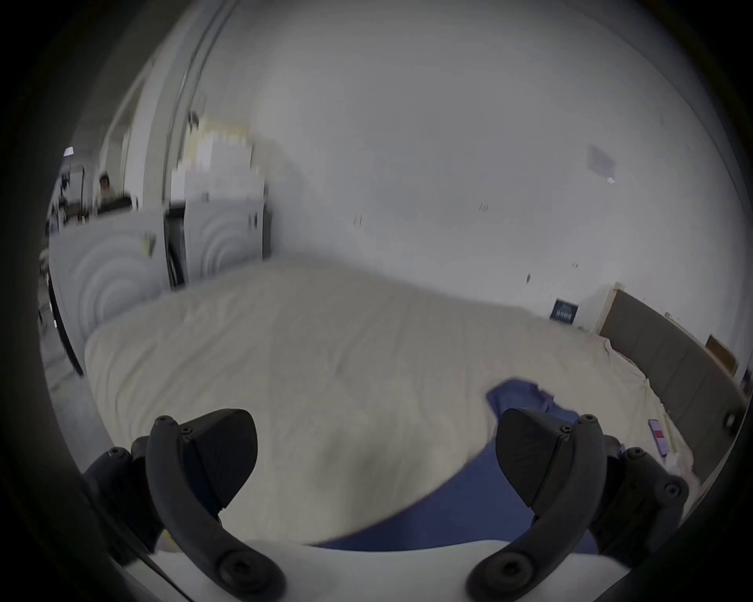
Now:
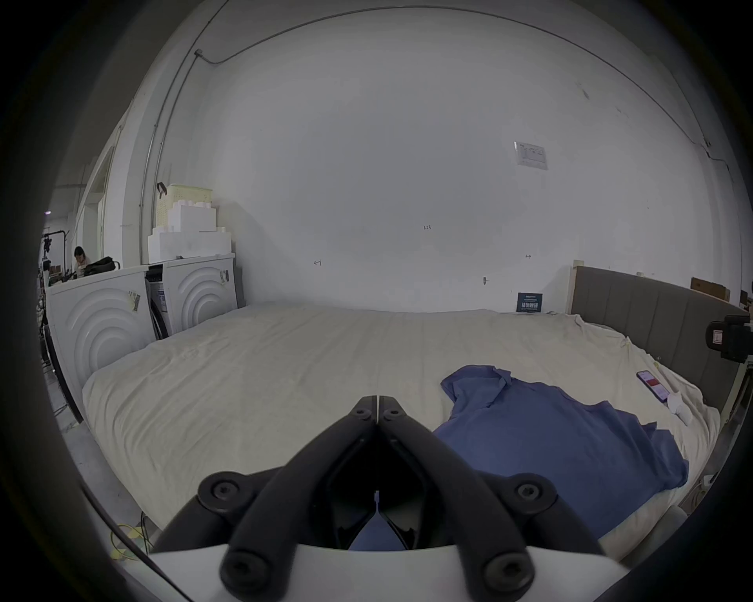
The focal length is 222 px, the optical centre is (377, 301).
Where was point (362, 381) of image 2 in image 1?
[406, 378]
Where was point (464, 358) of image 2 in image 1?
[505, 367]
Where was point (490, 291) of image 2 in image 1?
[530, 291]
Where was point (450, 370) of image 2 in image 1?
[494, 381]
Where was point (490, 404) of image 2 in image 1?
hidden
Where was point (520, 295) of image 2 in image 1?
[557, 302]
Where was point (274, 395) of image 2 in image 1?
[307, 383]
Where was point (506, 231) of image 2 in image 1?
[561, 234]
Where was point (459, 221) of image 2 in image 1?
[518, 210]
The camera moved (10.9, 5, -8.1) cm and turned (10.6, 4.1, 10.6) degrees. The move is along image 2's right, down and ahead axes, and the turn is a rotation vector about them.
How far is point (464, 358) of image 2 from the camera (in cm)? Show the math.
Match in image 1: (505, 367)
Lens distortion: too large to triangulate
Estimated depth ≈ 63.3 cm
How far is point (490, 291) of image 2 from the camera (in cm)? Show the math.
Match in image 1: (530, 291)
Lens distortion: too large to triangulate
Estimated depth ≈ 116.9 cm
